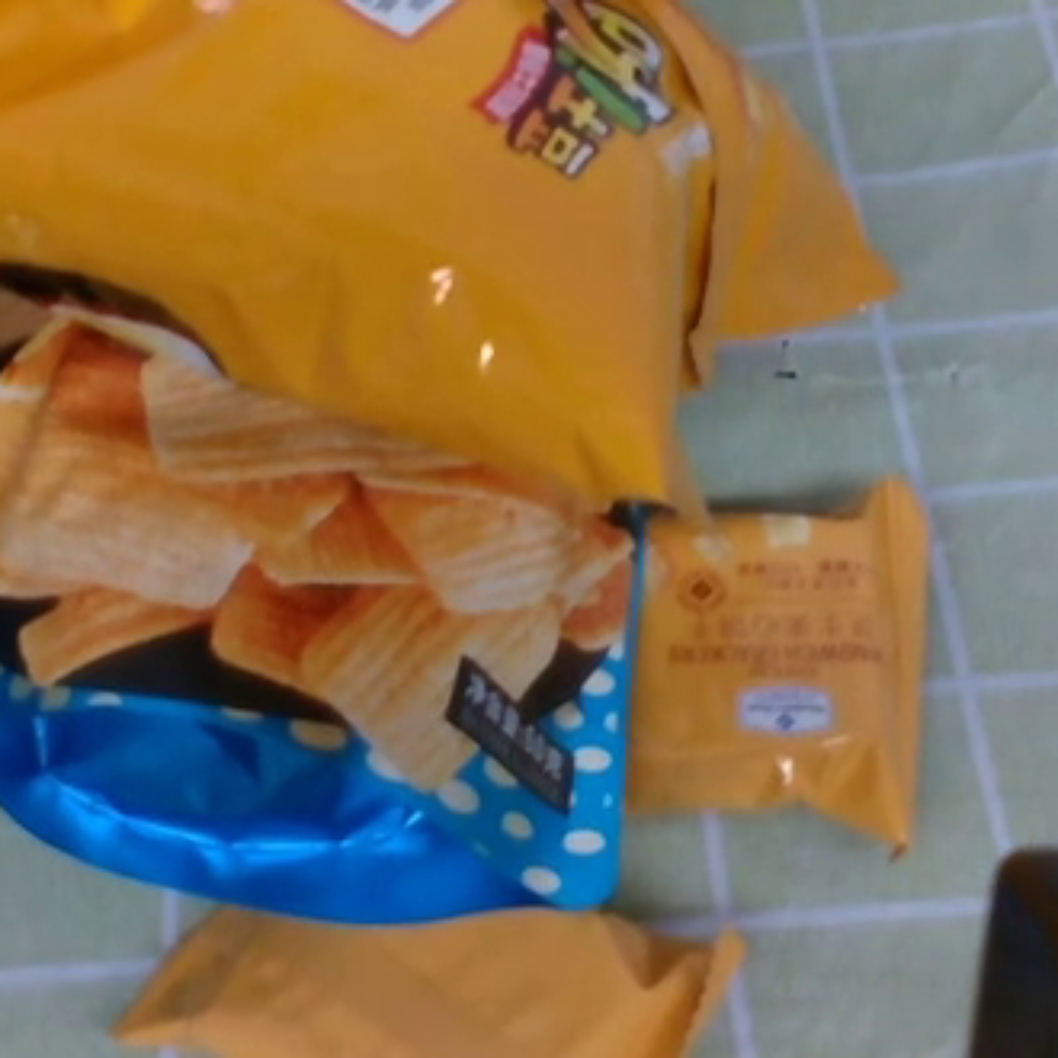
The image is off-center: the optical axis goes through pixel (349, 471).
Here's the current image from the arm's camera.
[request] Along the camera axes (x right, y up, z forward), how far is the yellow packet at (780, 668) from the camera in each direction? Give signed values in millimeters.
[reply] (72, -32, 322)
